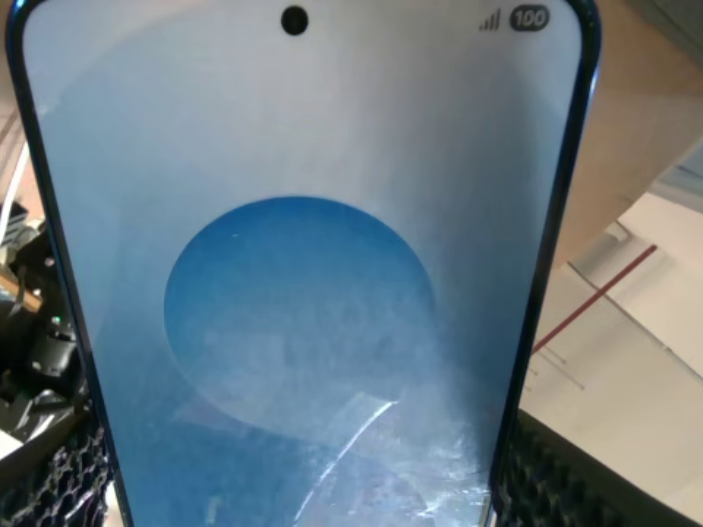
(1) Lining up with the phone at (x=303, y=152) — what's the left/right and up/down move for the gripper (m)? Leave out the unit. Use signs: + is right and up.
Solution: [+0.001, +0.057]
(2) How much distance separates the camera from the phone (m)? Leave out the unit.
Solution: 0.067
